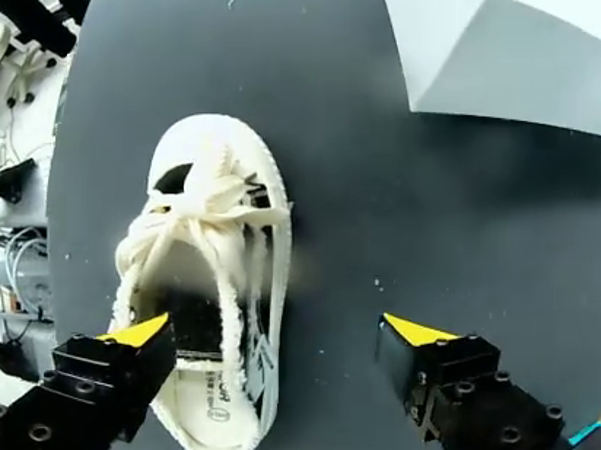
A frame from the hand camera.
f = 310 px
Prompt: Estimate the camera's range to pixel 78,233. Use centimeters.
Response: About 23.8 cm.

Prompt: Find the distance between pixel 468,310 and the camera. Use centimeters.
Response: Roughly 22.2 cm.

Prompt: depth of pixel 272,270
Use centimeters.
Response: It's 19.9 cm away.

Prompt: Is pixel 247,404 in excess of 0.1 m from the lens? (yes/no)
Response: Yes

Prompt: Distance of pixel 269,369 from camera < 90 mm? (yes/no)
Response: No

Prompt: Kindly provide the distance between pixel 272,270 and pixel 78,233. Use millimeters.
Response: I'd say 197 mm.

